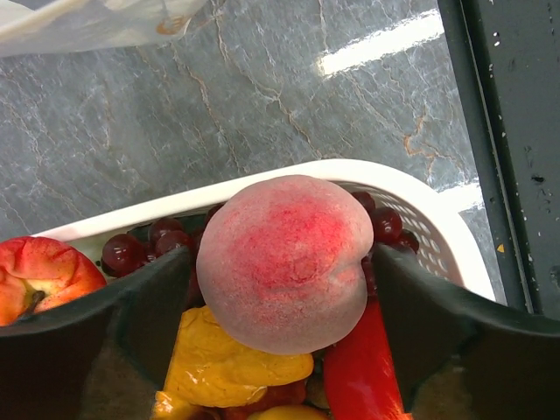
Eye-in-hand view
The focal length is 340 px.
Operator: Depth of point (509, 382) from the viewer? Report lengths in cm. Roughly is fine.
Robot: Approximately 6 cm.
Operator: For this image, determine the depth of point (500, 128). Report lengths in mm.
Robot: It's 228 mm away.
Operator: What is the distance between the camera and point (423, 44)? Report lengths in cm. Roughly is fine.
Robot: I'd estimate 22 cm.
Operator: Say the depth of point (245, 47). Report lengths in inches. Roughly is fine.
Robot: Roughly 9 in from the viewpoint.
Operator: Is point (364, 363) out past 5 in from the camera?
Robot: Yep
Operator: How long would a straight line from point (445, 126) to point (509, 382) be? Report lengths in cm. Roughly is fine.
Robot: Just about 20 cm.
